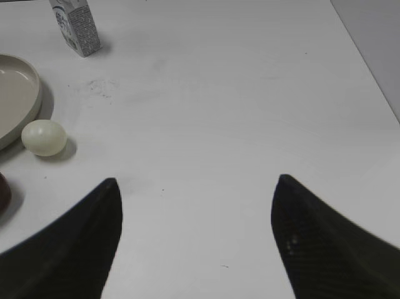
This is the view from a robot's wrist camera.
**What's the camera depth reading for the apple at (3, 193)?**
Approx. 351mm.

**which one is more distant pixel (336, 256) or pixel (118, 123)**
Pixel (118, 123).

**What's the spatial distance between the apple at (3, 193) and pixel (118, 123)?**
Approx. 161mm.

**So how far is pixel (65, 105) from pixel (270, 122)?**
Approx. 305mm.

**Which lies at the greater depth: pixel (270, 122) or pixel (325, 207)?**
Pixel (270, 122).

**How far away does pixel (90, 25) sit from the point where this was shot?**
Approx. 494mm.

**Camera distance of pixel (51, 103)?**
Approx. 464mm.

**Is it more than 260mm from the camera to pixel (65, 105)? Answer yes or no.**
Yes.

